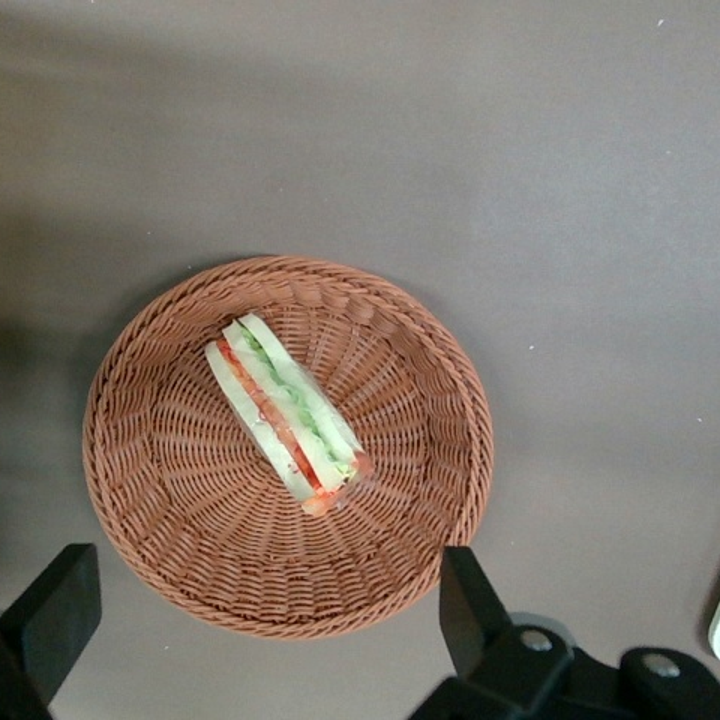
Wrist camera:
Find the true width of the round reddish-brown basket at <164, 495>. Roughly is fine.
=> About 290mm.
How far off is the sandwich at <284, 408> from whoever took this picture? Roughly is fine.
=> About 364mm.
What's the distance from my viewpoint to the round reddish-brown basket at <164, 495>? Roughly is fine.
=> About 468mm.
